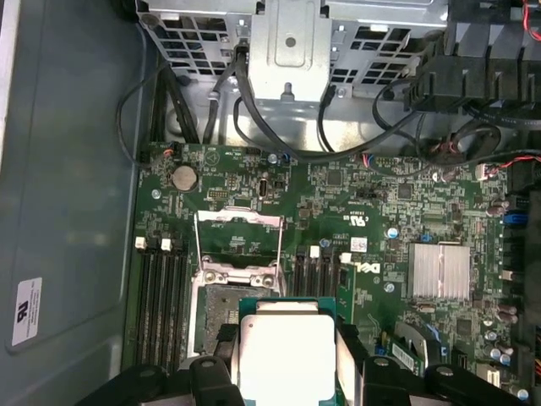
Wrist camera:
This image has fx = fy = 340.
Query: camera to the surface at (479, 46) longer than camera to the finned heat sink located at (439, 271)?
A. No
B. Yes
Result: A. No
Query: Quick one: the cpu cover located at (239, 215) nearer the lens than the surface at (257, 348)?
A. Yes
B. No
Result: B. No
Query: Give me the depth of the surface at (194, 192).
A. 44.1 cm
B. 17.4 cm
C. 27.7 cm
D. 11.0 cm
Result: C. 27.7 cm
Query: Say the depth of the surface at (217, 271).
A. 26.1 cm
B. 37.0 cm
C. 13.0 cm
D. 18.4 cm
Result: A. 26.1 cm
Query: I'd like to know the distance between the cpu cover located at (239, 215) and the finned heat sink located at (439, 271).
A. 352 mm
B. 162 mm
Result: B. 162 mm
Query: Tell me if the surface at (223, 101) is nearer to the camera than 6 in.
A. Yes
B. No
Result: B. No
